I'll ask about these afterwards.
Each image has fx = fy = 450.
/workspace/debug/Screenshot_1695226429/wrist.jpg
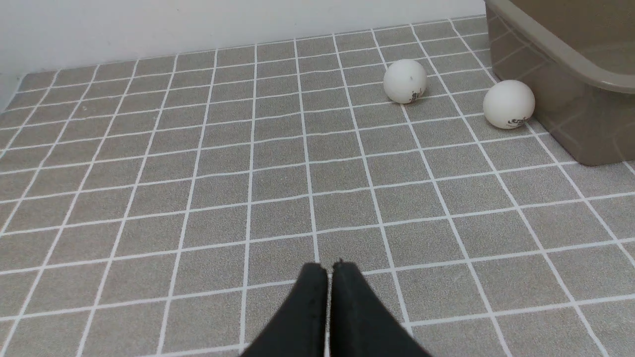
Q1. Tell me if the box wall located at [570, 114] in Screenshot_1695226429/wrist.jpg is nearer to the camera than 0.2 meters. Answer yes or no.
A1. No.

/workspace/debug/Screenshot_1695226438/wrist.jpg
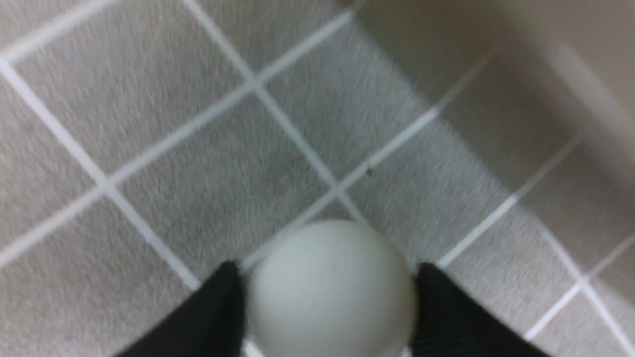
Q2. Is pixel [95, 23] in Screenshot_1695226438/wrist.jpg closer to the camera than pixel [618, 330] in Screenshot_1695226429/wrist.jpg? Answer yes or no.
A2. Yes.

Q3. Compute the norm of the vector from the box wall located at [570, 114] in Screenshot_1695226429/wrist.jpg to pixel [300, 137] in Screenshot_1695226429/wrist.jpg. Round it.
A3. 0.21 meters.

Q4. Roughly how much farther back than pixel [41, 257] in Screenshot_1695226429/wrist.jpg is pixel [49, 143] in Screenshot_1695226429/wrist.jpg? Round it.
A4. 0.11 meters.

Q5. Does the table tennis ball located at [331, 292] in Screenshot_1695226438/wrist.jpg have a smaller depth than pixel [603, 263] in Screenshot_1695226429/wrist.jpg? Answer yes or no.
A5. Yes.

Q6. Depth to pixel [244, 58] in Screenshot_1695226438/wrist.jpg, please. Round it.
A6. 0.12 meters.

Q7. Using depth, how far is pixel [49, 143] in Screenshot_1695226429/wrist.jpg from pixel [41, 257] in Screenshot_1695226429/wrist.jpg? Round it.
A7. 0.15 meters.

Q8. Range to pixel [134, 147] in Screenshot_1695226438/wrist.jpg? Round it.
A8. 0.12 meters.

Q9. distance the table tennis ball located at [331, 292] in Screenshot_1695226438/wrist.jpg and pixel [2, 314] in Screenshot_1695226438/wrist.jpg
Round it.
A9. 0.08 meters.

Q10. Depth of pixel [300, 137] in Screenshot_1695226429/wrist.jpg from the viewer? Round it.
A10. 0.40 meters.

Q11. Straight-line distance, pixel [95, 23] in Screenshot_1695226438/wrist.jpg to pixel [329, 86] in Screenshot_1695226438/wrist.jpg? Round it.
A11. 0.06 meters.

